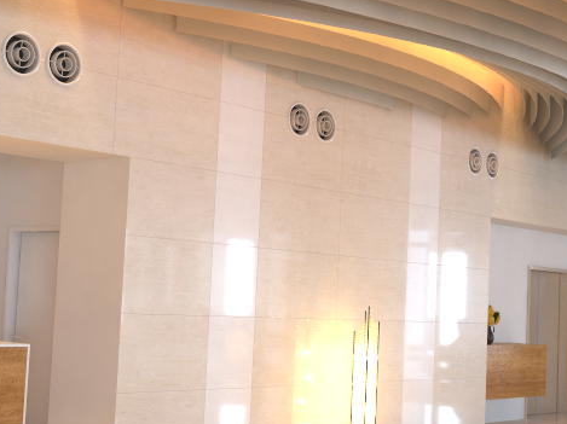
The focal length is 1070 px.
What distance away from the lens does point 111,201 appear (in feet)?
29.6

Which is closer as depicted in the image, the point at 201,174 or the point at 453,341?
the point at 201,174

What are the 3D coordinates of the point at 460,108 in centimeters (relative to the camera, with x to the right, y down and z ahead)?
(203, -120, 1236)

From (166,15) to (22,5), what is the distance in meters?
1.48

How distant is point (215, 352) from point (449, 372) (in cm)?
383

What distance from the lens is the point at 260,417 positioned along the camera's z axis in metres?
10.0

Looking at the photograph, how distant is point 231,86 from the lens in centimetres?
983

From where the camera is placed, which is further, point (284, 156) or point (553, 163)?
point (553, 163)

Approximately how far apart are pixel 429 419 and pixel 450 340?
38.1 inches

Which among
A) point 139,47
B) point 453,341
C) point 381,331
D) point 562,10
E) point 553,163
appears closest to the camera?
point 562,10

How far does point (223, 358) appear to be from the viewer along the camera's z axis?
31.7 ft

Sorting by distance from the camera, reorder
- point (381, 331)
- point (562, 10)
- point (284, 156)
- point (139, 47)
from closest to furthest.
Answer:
1. point (562, 10)
2. point (139, 47)
3. point (284, 156)
4. point (381, 331)

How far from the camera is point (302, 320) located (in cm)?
1051

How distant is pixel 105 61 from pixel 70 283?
197 cm

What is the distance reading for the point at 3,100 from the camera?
799cm

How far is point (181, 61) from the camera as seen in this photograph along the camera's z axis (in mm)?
9365

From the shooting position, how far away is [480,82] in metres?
11.8

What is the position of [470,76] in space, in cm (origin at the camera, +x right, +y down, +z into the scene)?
(201, -146, 1155)

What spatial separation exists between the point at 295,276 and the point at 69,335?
235 centimetres

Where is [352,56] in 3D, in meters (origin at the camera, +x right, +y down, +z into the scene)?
(0.67, -1.52, 10.46)

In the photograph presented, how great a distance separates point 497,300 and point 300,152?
490 centimetres

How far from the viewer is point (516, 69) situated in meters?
9.12

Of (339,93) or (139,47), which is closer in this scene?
(139,47)
